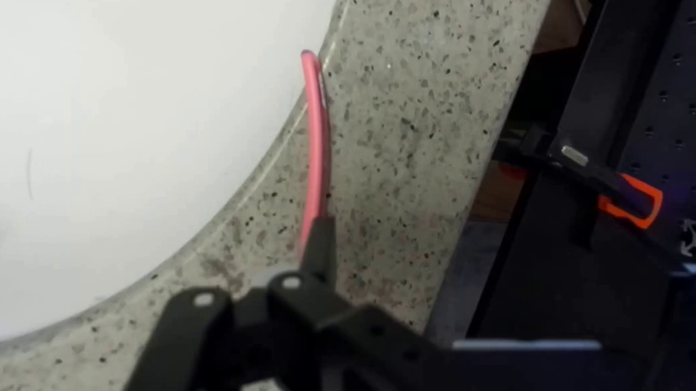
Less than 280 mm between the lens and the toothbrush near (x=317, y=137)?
yes
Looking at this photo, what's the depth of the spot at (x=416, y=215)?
roughly 246 mm
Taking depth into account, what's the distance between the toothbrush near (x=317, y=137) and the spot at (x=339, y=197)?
roughly 33 mm
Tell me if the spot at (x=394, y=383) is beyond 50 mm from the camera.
yes
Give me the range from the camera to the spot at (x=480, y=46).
roughly 232 mm
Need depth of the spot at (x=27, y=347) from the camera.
roughly 236 mm
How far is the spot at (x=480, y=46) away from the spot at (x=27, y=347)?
roughly 255 mm
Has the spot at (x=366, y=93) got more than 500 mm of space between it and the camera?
no
